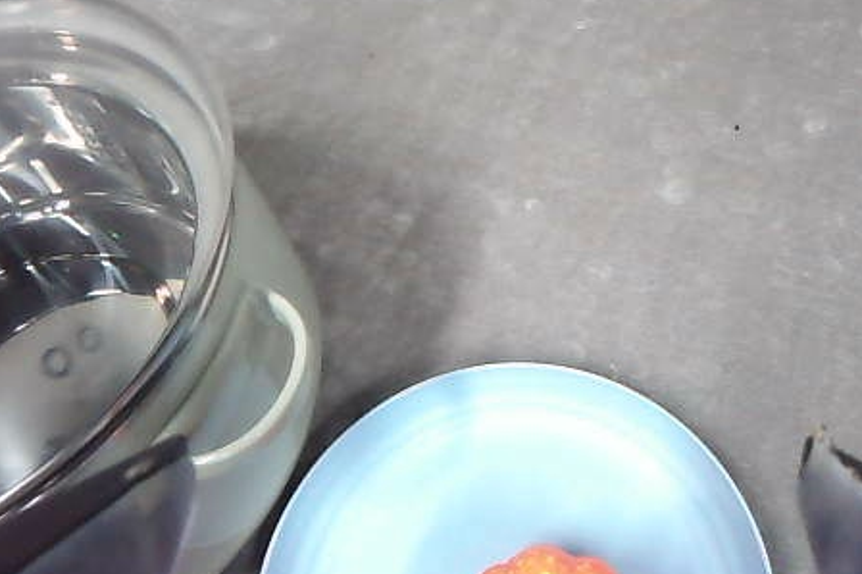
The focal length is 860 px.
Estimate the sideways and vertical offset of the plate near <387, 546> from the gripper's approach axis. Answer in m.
0.048 m left; 0.163 m down
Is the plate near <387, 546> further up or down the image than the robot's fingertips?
down
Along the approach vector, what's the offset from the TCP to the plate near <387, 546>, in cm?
19.1 cm
